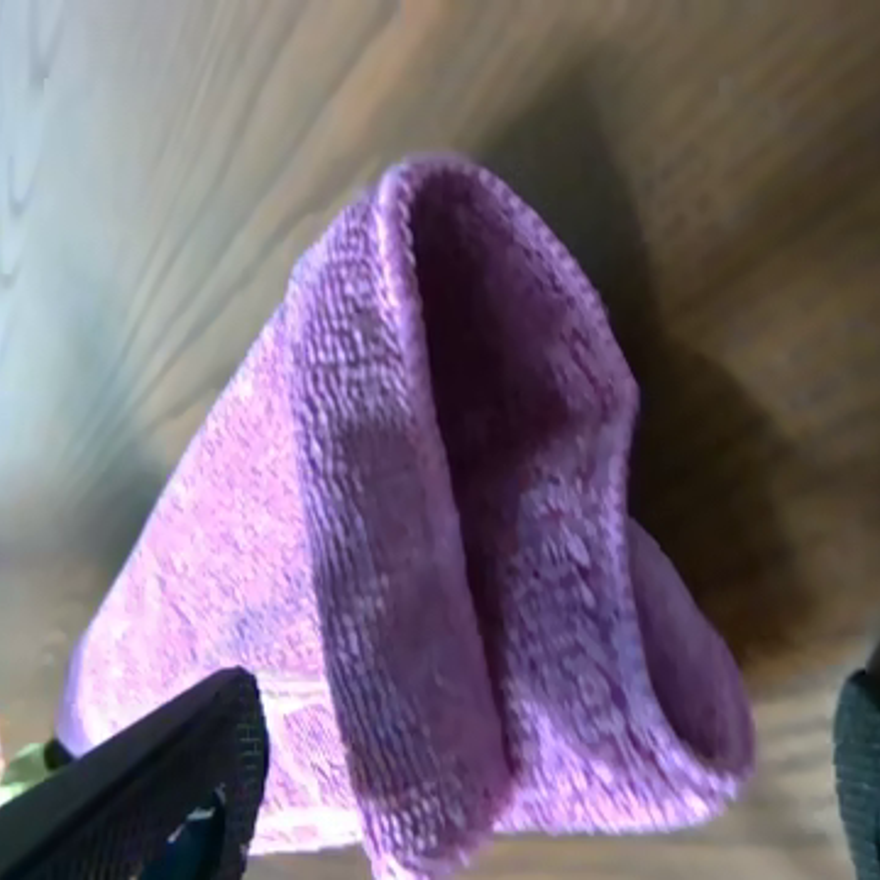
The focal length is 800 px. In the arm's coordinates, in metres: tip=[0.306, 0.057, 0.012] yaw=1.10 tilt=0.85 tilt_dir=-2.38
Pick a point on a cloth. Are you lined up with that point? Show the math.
Cloth: at (397, 558)
Going straight down, the gripper lands at: (543, 727)
Offset right in the image ≈ -0.015 m
Offset up in the image ≈ 0.019 m
Image right, in the arm's axes = (cos(yaw), sin(yaw)) = (cos(1.10), sin(1.10)) = (0.454, 0.891)
Image up, in the arm's axes = (-sin(yaw), cos(yaw)) = (-0.891, 0.454)
Move = offset right * image right + offset up * image up = -0.015 * (0.454, 0.891) + 0.019 * (-0.891, 0.454) = (-0.024, -0.005) m
New position = tip + move = (0.306, 0.057) + (-0.024, -0.005) = (0.282, 0.052) m
Length of the move = sqrt((-0.024)^2 + (-0.005)^2) = 0.025 m
Lined up (within 0.02 m)? 0.025 >= 0.02, so no
